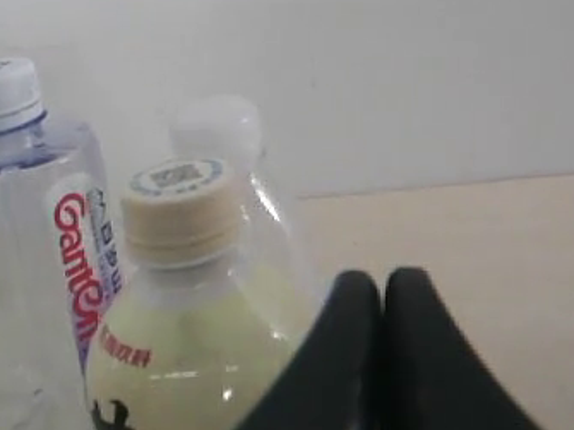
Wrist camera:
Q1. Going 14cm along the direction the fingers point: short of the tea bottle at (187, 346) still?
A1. No

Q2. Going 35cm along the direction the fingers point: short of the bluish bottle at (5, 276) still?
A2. No

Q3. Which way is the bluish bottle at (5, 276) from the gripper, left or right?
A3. Left

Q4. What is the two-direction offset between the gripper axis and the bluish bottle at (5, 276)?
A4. 12.4cm left; 7.9cm down

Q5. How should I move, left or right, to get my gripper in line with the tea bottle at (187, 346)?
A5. Left

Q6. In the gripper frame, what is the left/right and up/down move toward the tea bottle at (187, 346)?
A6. 5.0cm left; 6.1cm down

